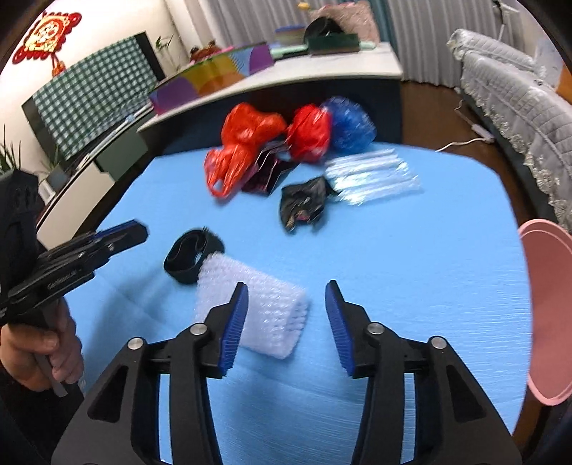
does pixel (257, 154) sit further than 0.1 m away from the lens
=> Yes
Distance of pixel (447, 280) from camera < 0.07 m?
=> No
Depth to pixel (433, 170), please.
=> About 0.206 m
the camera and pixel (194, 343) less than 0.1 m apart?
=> Yes
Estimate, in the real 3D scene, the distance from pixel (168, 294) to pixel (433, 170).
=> About 0.321 m
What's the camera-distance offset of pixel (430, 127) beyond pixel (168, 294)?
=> About 0.622 m
